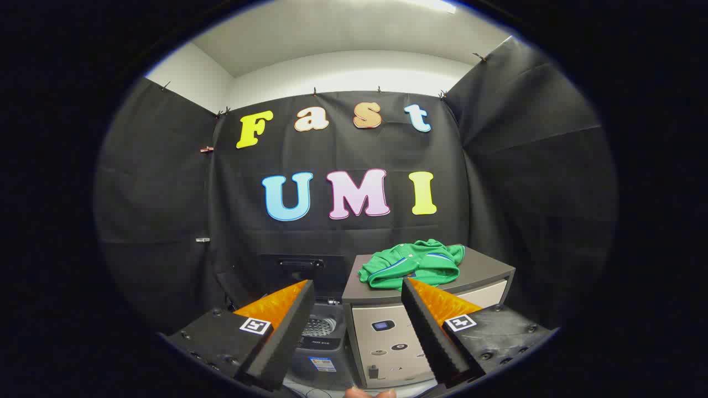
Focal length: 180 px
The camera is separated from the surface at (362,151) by 1.065 meters.
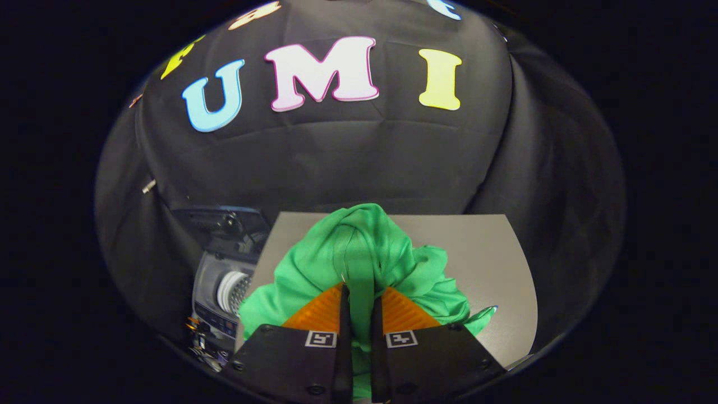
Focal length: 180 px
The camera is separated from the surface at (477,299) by 0.156 meters.
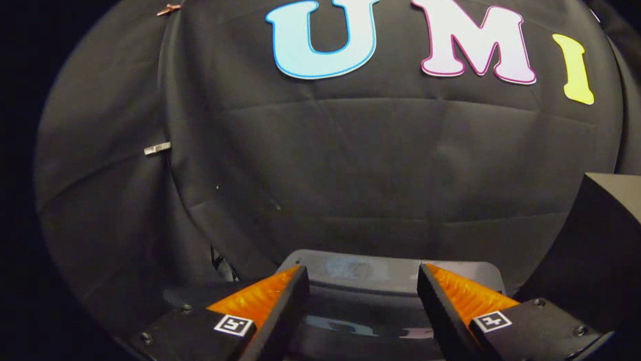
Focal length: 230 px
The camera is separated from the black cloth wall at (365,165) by 0.592 meters.
